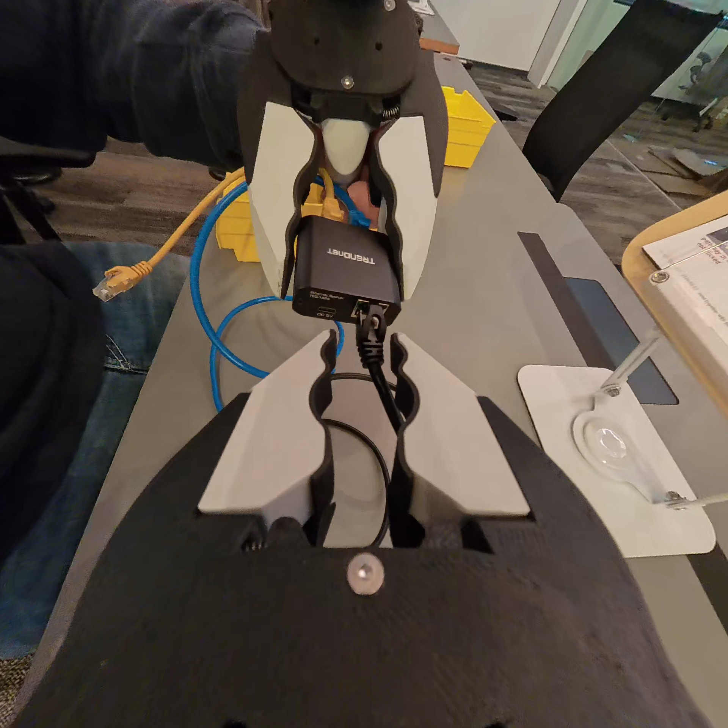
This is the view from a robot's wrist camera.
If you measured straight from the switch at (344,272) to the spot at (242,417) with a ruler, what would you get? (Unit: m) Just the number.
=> 0.089
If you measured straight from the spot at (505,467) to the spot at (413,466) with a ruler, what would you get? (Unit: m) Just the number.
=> 0.022
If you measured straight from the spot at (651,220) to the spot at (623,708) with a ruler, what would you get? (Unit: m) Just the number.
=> 3.306
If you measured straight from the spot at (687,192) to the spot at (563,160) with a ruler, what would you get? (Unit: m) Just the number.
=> 2.885
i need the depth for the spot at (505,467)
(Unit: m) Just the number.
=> 0.072
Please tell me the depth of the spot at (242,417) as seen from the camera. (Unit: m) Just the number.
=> 0.085
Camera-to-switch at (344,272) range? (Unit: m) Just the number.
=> 0.147
